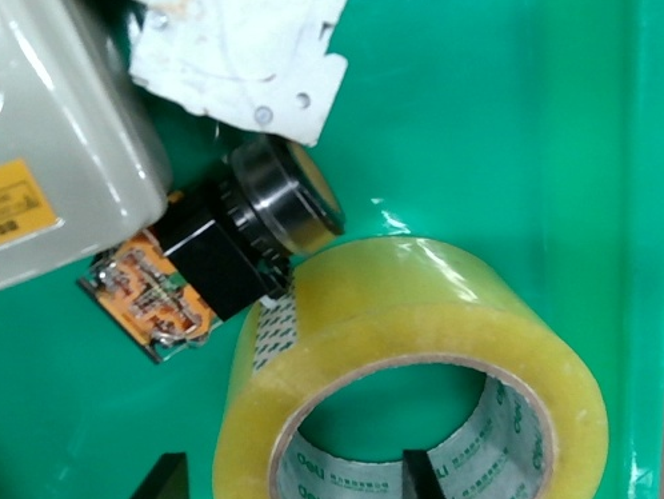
Q1. From the camera's point of view, is the tape @ (431, 306) or the surface at (607, 243) farther away? Format: JSON
A1. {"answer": "surface at (607, 243)"}

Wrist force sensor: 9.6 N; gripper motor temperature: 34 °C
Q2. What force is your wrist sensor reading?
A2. 9.6 N

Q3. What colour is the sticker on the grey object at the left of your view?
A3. Orange-yellow

Q4. Which one's further back, the surface at (583, 231) or the surface at (610, 80)? Format: JSON
A4. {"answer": "surface at (583, 231)"}

Q5. How much distance separates the camera from the black round component @ (231, 239), in cm? Format: JSON
A5. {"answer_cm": 13.1}

Q6. Camera-to-green tray @ (564, 152) range, in cm? Format: JSON
A6. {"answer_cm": 15.5}

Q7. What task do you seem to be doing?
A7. You seem to be reaching into a bin of mixed items, perhaps to pick one up.

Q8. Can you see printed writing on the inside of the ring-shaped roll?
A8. Yes, there is printed writing on the inside of its core.

